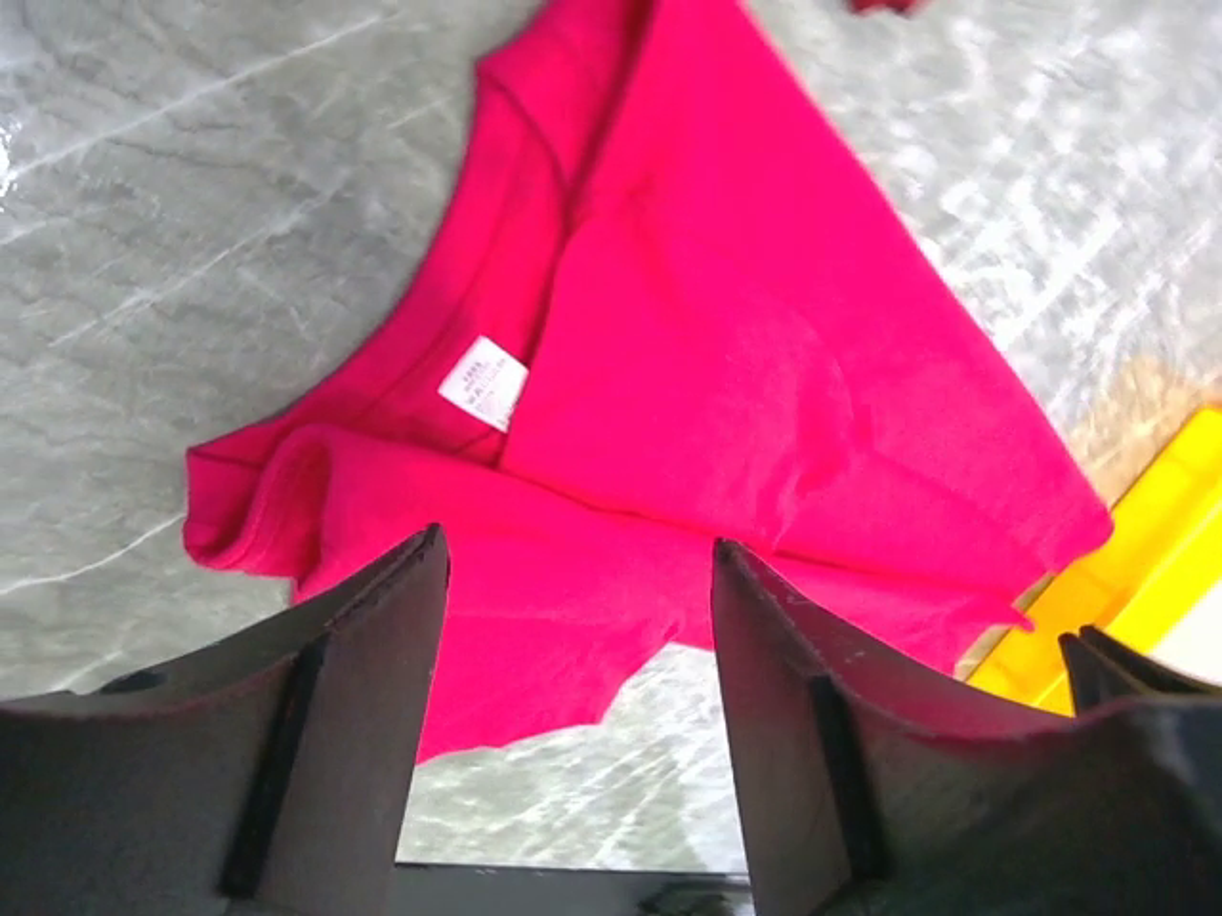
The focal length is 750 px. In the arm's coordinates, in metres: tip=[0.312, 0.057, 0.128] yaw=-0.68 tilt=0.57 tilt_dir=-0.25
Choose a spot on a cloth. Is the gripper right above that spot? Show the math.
Cloth: pixel (753, 361)
Where the gripper would land: (399, 316)
Offset right in the picture ~ 0.139 m
Offset up in the picture ~ -0.050 m
Picture right, in the arm's axes = (cos(yaw), sin(yaw)) = (cos(-0.68), sin(-0.68)) = (0.778, -0.629)
Picture up, in the arm's axes = (-sin(yaw), cos(yaw)) = (0.629, 0.778)
Move = offset right * picture right + offset up * picture up = 0.139 * (0.778, -0.629) + (-0.050) * (0.629, 0.778) = (0.077, -0.126) m
Target = tip + move = (0.312, 0.057) + (0.077, -0.126) = (0.389, -0.069) m
Length of the move = sqrt(0.077**2 + (-0.126)**2) = 0.148 m
Lined up (within 0.02 m)? 0.148 >= 0.02, so no
